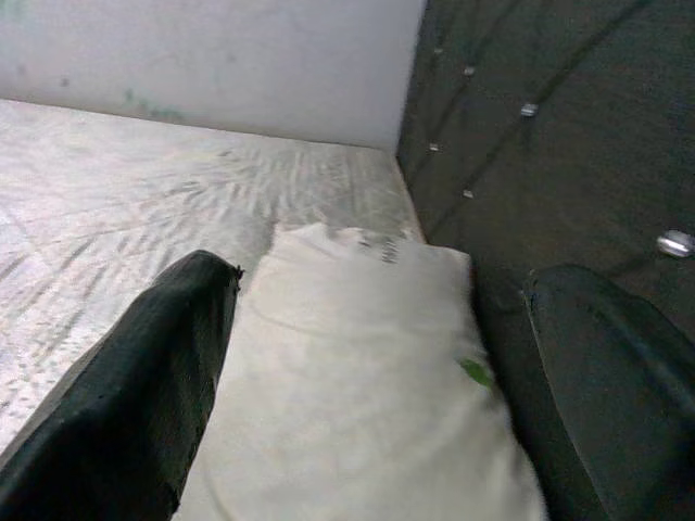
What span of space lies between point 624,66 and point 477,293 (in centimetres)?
34.0

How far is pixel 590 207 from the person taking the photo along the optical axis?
0.418 meters

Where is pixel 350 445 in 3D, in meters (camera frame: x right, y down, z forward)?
(0.002, 0.145, 0.343)

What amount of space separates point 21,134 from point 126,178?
374 mm

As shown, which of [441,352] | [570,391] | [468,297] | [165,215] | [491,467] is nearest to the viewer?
[570,391]

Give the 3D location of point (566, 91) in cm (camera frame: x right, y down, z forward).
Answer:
(23.3, -17.8, 47.4)

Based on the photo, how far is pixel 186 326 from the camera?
7.1 centimetres

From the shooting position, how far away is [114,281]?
0.700 metres

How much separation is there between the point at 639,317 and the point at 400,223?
0.924m

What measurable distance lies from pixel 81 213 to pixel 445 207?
2.273 feet

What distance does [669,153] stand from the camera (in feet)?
1.093

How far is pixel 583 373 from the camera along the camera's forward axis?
81 mm

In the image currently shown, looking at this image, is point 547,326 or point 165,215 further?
point 165,215

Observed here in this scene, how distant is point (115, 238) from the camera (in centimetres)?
79.9

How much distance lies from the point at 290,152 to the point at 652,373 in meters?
1.243

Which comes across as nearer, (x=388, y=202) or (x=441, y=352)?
(x=441, y=352)

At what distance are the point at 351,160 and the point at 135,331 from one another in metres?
1.225

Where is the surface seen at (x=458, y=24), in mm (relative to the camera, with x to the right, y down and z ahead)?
(215, -454, 861)

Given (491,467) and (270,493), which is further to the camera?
(491,467)

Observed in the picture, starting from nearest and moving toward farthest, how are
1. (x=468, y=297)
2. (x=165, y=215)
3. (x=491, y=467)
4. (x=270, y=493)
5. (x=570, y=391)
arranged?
(x=570, y=391) < (x=270, y=493) < (x=491, y=467) < (x=468, y=297) < (x=165, y=215)

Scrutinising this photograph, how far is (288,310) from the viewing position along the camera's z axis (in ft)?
1.636

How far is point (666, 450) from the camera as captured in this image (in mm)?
62

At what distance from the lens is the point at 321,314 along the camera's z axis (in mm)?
479
